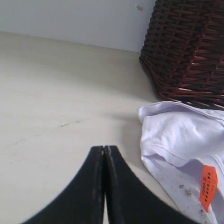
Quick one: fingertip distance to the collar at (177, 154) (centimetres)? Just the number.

27.8

